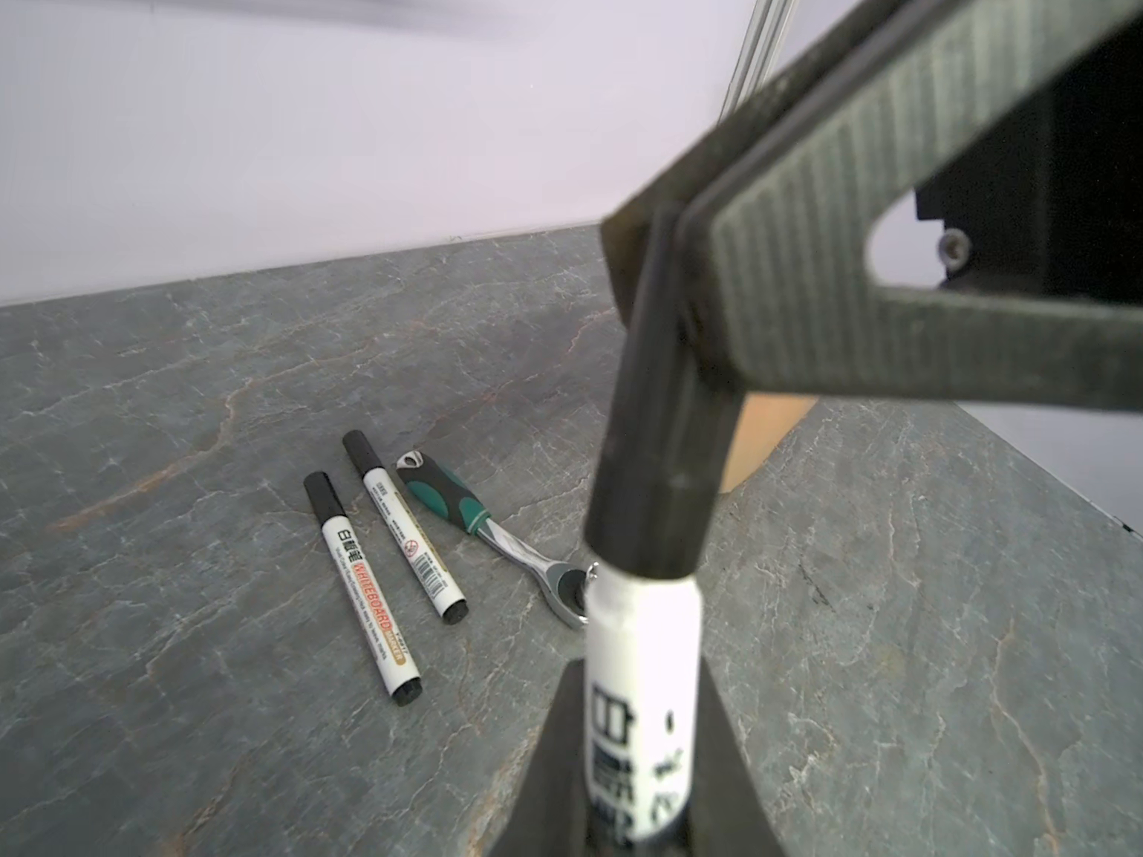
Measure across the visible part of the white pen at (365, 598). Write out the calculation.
Real size ≈ 13.8 cm
Endpoints: (308, 474), (412, 700)
Size in the image = √((412 − 308)² + (700 − 474)²) = 249 px
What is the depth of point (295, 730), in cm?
22.2
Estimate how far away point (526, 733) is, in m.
0.24
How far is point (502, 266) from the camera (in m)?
0.52
